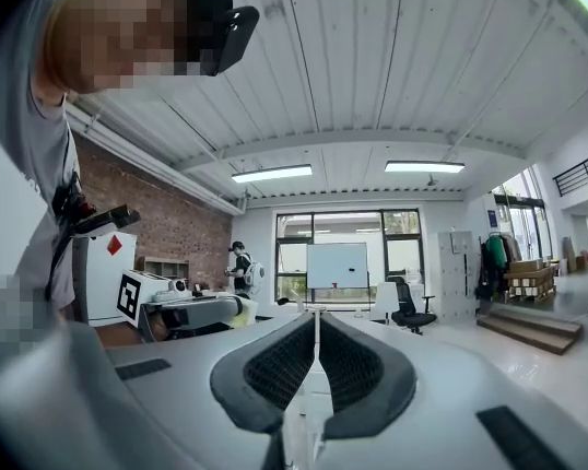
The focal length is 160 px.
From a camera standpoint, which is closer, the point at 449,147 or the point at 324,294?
the point at 449,147

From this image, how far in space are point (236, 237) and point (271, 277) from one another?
135.0 centimetres

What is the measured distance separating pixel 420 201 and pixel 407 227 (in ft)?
2.30

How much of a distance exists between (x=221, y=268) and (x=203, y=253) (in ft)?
2.17

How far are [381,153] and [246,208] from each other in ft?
10.71

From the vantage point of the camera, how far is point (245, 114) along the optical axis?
5.300 feet

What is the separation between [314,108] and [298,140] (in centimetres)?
44.3

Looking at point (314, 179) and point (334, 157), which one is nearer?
point (334, 157)

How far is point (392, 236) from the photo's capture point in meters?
3.43

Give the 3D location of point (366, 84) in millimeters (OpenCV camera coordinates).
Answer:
(639, -1418, 1133)

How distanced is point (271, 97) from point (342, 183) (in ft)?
7.03

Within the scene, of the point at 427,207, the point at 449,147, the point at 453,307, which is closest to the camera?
the point at 449,147

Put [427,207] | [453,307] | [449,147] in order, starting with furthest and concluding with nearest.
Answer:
[427,207] → [453,307] → [449,147]

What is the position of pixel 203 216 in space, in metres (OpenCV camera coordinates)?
(-1.889, -0.371, 3.292)

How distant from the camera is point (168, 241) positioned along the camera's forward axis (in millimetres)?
2482

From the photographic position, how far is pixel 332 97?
1.35 m

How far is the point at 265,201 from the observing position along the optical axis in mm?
3992

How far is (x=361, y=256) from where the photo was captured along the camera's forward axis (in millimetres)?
2981

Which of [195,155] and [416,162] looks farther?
[195,155]

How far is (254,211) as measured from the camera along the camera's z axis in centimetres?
418.5

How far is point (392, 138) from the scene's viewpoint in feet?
5.21

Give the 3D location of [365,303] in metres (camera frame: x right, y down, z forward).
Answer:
(1.590, 1.561, 3.366)

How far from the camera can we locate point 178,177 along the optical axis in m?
2.25
